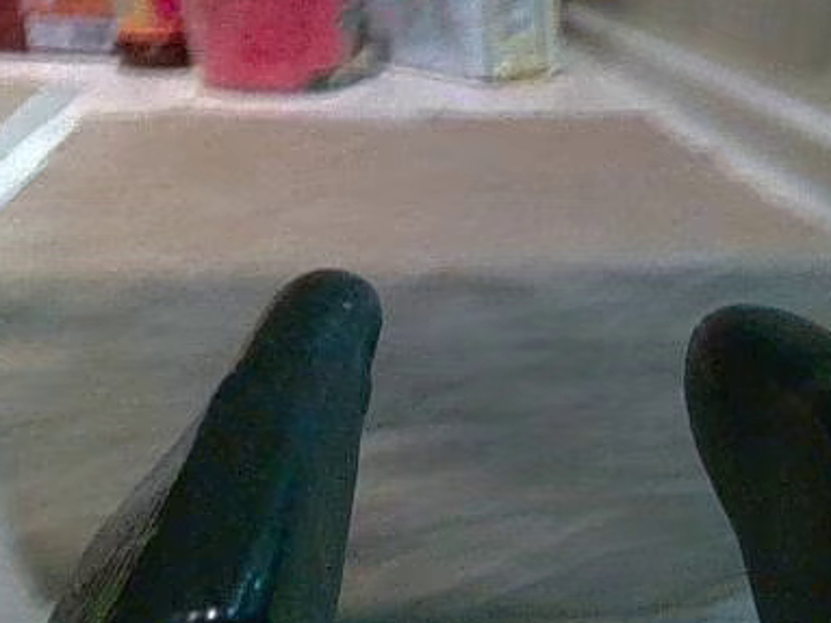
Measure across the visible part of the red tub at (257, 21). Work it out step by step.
Actual size ≈ 11.2 cm
Opposite edges: (185, 21), (361, 21)
Size in the image = 361 − 185 = 176 px
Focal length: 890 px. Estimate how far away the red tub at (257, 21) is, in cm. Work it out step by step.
Distance = focal length × actual size ÷ size in the image = 890 × 11.2 ÷ 176 = 56.6 cm
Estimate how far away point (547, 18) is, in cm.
64.1
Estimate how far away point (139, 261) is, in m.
0.307
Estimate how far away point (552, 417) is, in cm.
34.4
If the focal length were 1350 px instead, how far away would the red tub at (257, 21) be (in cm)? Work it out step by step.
Distance = focal length × actual size ÷ size in the image = 1350 × 11.2 ÷ 176 = 85.9 cm
